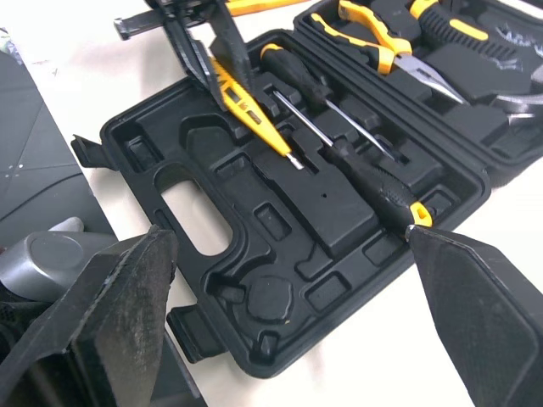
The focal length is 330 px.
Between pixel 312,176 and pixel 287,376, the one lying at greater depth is pixel 312,176.
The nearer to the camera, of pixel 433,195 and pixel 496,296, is pixel 496,296.
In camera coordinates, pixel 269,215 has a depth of 23.7 centimetres.
